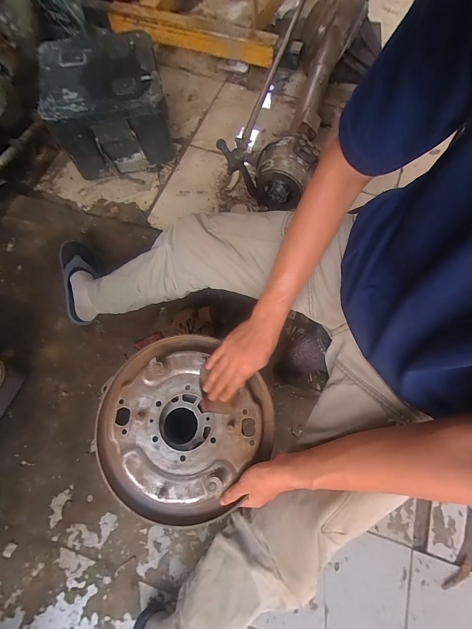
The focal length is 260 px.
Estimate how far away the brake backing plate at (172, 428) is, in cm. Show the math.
Edge pixels: (184, 334), (184, 527)
True size: about 33.6 cm
Size in pixels = 527 - 334 = 193 px
Depth = focal length * true size / size in pixels = 260 * 33.6 / 193 = 45.3 cm
